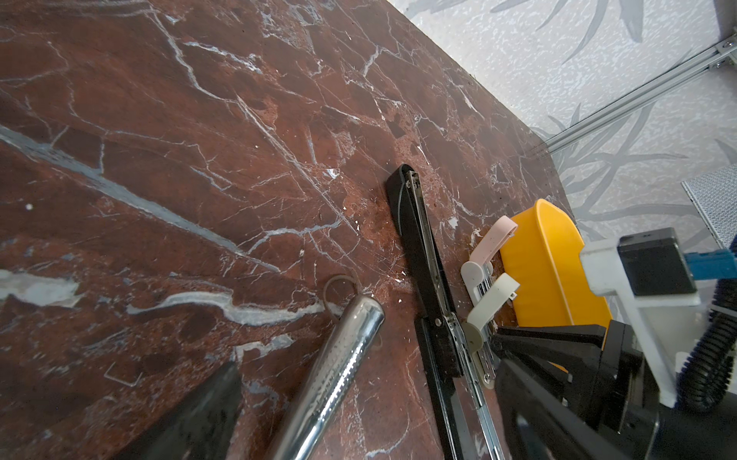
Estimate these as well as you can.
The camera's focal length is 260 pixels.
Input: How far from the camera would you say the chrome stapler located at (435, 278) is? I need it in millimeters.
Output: About 234 mm from the camera.
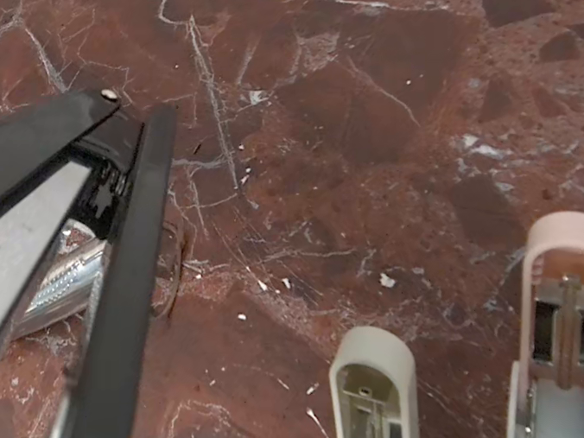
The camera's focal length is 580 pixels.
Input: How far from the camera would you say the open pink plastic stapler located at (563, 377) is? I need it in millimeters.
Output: About 238 mm from the camera.
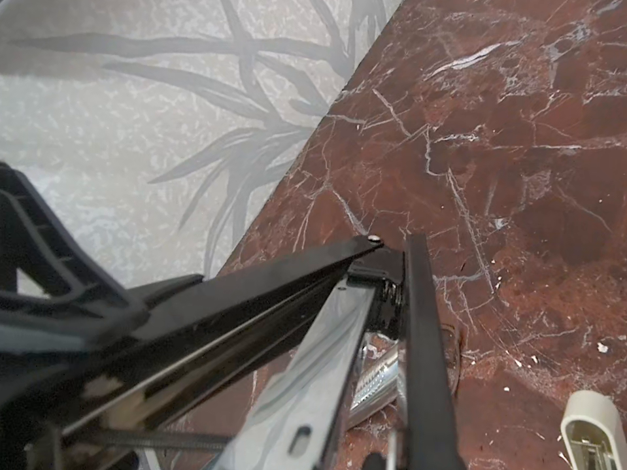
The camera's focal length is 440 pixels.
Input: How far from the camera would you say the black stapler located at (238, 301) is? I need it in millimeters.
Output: About 129 mm from the camera.
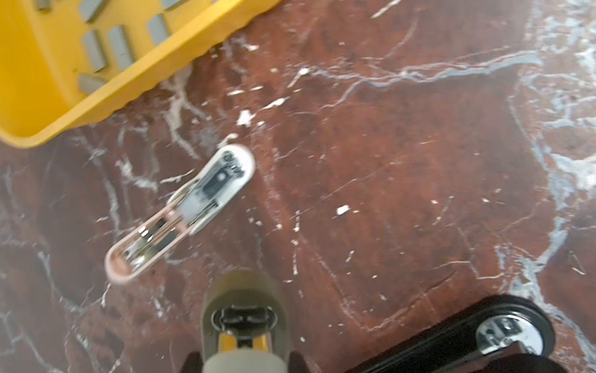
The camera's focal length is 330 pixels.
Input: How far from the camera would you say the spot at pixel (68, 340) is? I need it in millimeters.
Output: About 323 mm from the camera.
